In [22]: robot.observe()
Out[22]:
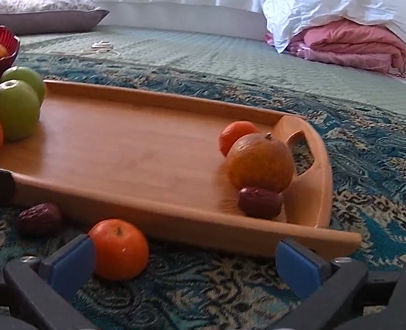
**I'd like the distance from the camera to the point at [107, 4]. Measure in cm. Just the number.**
164.8

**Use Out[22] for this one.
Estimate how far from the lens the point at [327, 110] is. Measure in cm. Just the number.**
56.5

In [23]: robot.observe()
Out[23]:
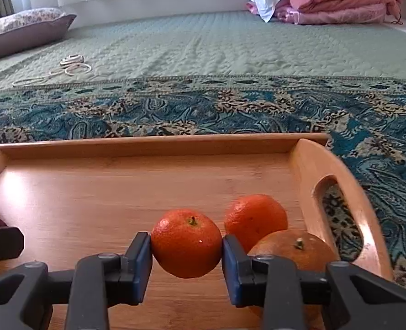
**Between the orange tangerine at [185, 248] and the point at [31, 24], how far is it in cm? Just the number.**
132.5

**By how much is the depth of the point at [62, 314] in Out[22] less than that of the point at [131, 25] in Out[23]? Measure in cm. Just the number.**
129.9

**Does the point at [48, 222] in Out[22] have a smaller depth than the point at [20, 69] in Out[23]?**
yep

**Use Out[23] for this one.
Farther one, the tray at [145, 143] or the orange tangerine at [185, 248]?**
tray

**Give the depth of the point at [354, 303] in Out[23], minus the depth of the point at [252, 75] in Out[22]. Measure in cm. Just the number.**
-66.7

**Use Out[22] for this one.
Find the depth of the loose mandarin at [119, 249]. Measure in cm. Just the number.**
17.0

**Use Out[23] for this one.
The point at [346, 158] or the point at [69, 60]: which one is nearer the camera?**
point at [346, 158]

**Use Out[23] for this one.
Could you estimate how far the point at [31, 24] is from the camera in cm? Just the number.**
112.8

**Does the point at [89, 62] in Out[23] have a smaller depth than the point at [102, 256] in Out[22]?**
nope

